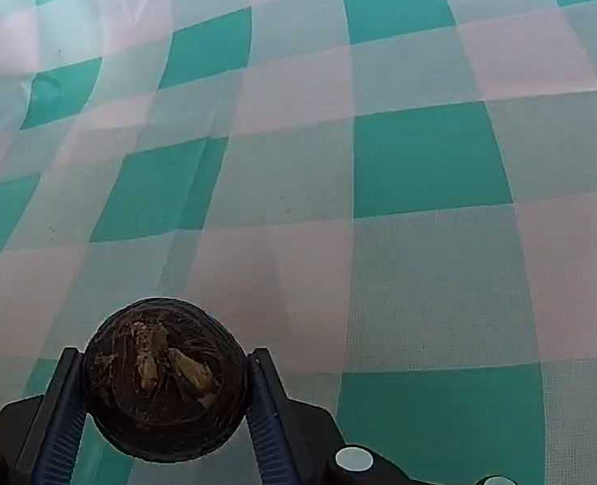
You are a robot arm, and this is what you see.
When you look at this photo, can you tell me which of the two, the surface at (195, 14) or the surface at (594, 269), is positioned farther away from the camera that took it?
the surface at (195, 14)

Could you estimate how far the surface at (249, 332) is from the camera? No need to be exact. Don't use digits.
one hundred fifty-three millimetres

For this image, determine the depth of the surface at (292, 362). No need to be exact. Don't use digits.
one hundred forty-three millimetres

Of the surface at (147, 59) and the surface at (300, 317), which has the smaller depth?
the surface at (300, 317)

What distance is the surface at (513, 44) from the camera at? No need to be exact. Don't use digits.
two hundred six millimetres

From the surface at (292, 362), how far is the surface at (594, 269)? No need to be exact. Don't use digits.
ninety-eight millimetres

